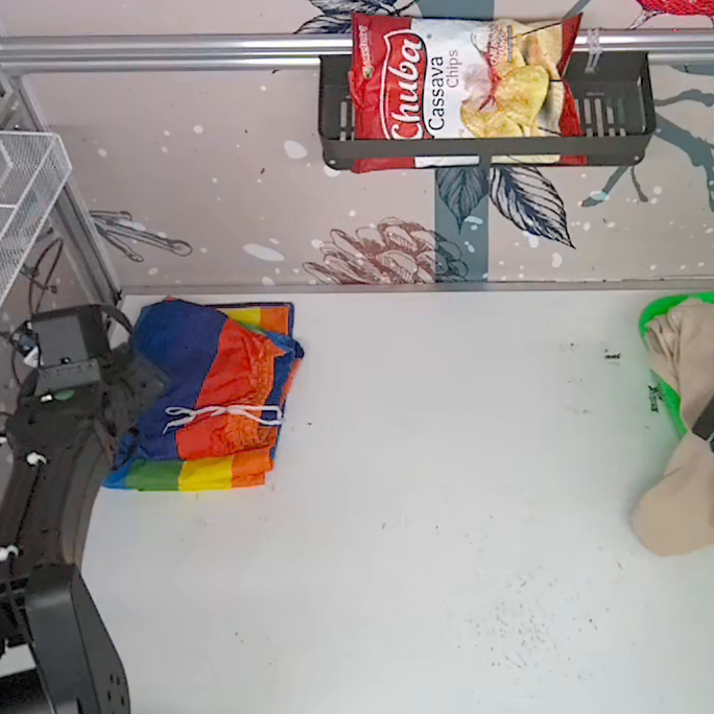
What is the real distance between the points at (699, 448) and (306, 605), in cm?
48.5
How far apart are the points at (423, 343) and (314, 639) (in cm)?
46.1
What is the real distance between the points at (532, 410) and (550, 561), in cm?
22.7
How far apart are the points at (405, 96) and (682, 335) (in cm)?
45.6
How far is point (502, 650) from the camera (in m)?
0.867
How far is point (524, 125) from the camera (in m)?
0.910
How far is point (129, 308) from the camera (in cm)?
123.6
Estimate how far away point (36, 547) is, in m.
0.480
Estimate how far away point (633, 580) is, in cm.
92.1
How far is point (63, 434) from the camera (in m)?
0.589
